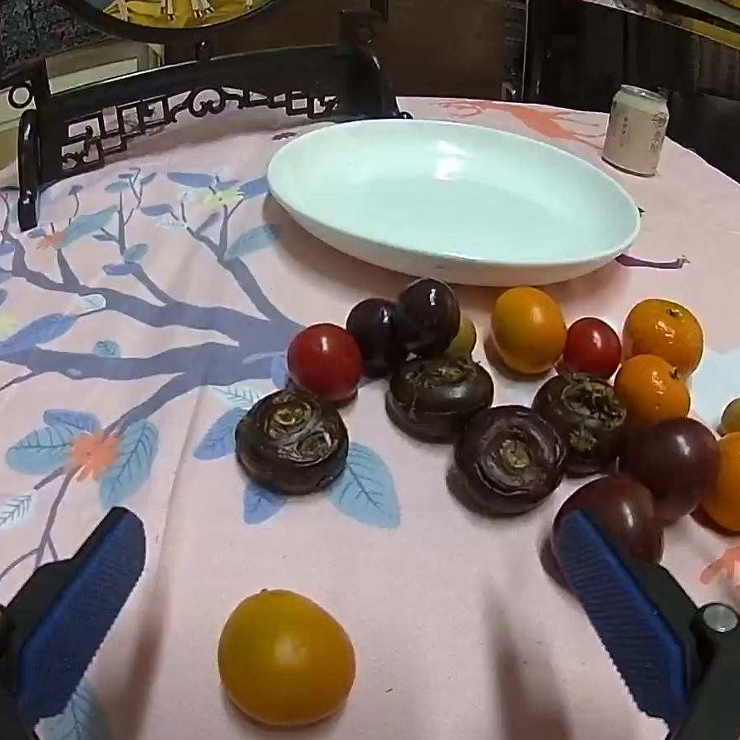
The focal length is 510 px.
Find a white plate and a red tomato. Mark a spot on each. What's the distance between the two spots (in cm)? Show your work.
White plate: at (458, 203), depth ≈ 35.5 cm
Red tomato: at (324, 360), depth ≈ 20.1 cm
Difference across the image ≈ 14.6 cm
Depth difference = 35.5 - 20.1 = 15.4 cm
Distance = sqrt(difference across the image^2 + depth difference^2) = sqrt(14.6^2 + 15.4^2) = 21.2 cm
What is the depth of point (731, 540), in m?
0.15
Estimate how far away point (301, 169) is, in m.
0.35
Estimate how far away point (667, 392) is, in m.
0.18
